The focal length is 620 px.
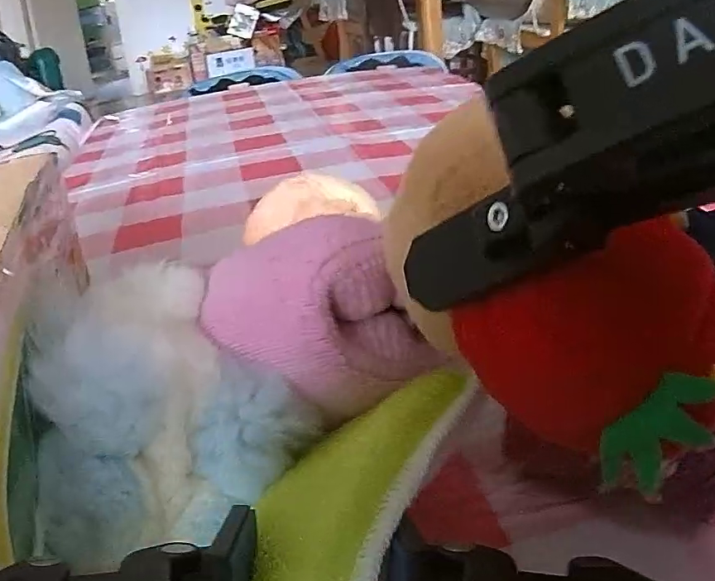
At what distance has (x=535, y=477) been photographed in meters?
0.172

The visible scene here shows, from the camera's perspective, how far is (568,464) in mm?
174

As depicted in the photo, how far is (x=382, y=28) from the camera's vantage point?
7.001ft

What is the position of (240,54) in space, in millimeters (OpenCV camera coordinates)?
(-686, -1456, 3538)

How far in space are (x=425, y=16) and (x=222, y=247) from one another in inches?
71.97

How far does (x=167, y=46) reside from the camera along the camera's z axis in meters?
3.602

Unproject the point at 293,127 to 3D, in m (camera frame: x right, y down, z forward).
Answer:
(-0.060, -0.157, 0.578)

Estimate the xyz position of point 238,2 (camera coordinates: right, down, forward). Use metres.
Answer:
(-0.713, -1.847, 3.570)

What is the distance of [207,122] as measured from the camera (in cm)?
65.9

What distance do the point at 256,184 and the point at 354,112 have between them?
224mm

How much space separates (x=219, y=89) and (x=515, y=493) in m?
0.878

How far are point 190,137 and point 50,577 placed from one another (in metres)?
0.570

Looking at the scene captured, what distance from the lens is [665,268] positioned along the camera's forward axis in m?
0.104

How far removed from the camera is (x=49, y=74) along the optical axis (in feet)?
5.300

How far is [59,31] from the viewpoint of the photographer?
354.3 cm

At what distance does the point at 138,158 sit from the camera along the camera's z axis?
56.1 cm
